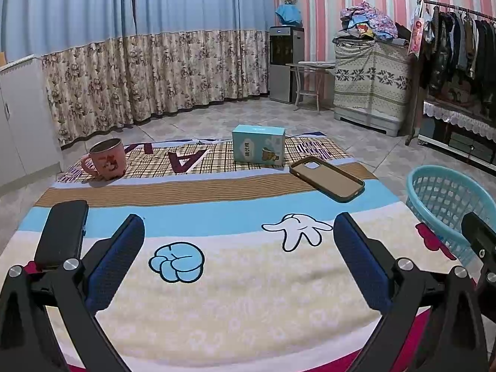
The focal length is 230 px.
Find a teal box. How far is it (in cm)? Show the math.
Position in the image: (255, 144)
Edges: (233, 143), (284, 147)
Size in the image = sqrt((284 - 233)^2 + (147 - 143)^2) = 51 px
Real size ≈ 11.0 cm
Distance from the camera = focal length * real size / size in the image = 230 * 11.0 / 51 = 49.6 cm
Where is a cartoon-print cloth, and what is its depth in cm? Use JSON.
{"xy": [240, 299], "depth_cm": 21.2}
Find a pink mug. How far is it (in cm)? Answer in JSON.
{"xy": [107, 155], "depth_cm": 42.0}
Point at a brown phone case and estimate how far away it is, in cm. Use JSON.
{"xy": [327, 177], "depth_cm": 42.5}
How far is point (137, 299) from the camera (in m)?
0.20
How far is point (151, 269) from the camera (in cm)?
24.9
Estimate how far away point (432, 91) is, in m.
1.39
